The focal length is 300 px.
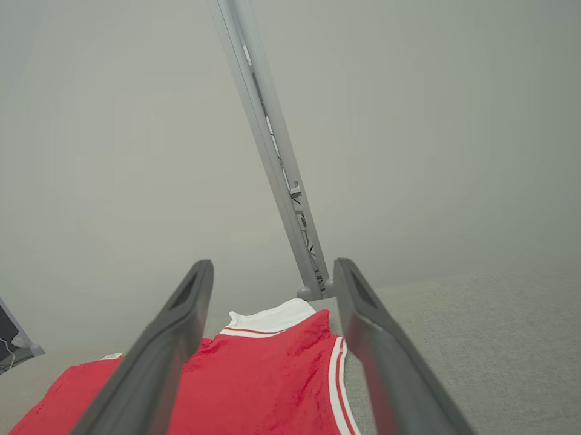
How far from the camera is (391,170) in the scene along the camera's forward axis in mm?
665

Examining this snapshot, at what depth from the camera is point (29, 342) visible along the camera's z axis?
941 mm

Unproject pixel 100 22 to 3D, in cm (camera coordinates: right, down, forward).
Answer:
(-41.2, -42.7, 61.0)

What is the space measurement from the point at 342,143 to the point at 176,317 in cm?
62.6

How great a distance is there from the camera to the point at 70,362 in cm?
50.2

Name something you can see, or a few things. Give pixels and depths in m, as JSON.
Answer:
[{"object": "garment", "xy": [257, 380], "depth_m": 0.322}]

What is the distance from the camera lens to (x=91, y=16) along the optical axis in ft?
1.995

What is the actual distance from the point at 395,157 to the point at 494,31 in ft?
0.908

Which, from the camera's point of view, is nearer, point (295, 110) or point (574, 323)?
point (574, 323)

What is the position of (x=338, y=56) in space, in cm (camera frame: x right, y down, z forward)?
(9.5, -32.1, 60.3)

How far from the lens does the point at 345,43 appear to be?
593 millimetres

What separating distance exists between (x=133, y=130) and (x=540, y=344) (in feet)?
2.588

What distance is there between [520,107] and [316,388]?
24.82 inches

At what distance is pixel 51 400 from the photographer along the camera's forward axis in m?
0.387

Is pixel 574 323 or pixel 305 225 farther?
pixel 305 225

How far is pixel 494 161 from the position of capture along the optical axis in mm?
627

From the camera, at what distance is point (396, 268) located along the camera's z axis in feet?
2.445
